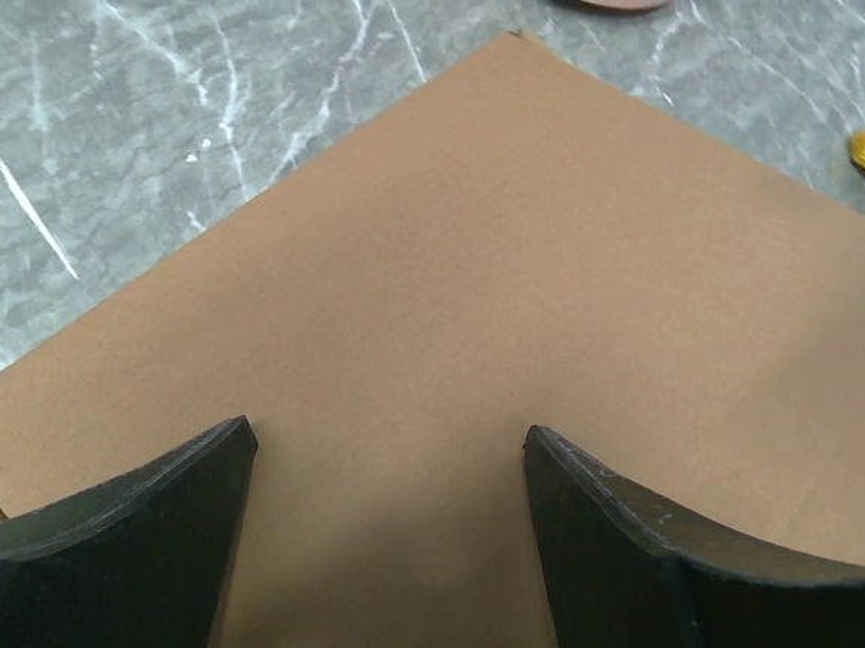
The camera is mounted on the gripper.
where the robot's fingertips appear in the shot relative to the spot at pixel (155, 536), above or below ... above
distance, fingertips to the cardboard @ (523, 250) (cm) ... 9.0
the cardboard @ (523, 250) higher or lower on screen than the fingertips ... higher
